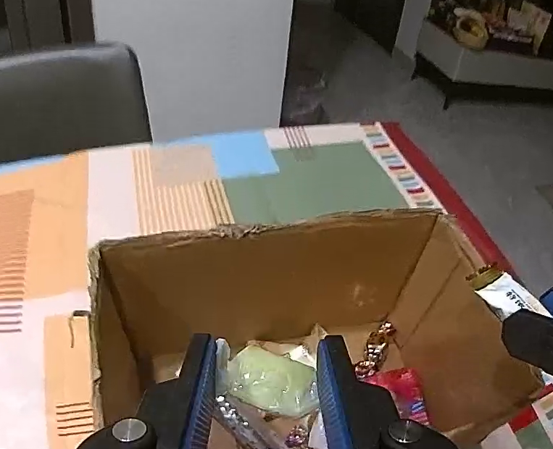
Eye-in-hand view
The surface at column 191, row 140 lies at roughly 0.580 metres from the camera.
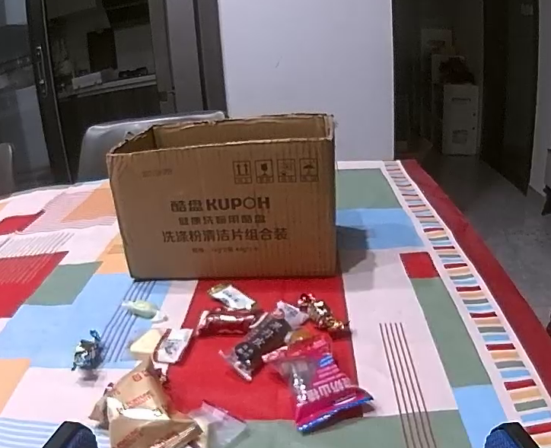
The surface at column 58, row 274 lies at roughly 0.559 metres from the camera.
